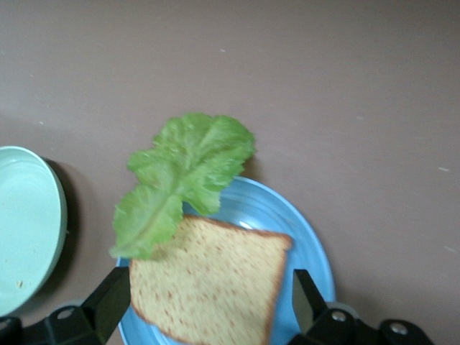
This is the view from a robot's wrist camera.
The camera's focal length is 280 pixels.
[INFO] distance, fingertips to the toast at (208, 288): 3 inches
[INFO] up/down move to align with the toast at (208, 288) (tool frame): down: 2 inches
